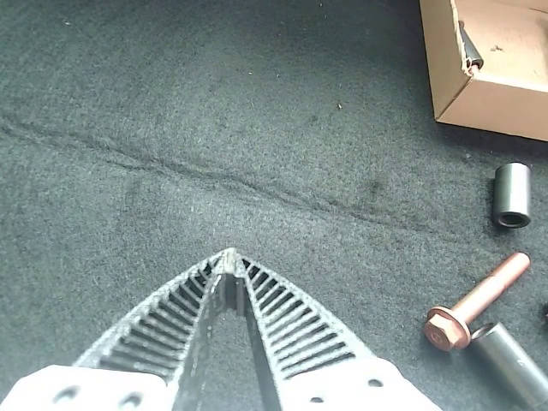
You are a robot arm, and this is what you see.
**Please report the distance between the lens and the spot at pixel (348, 378). (in inches)**
3.0

**Quick one: the spot at pixel (80, 130) nearer the lens than the spot at pixel (498, 340)?**
No

**Hey, which is nearer the camera, the spot at pixel (129, 370) or the spot at pixel (355, 226)?**
spot at pixel (129, 370)

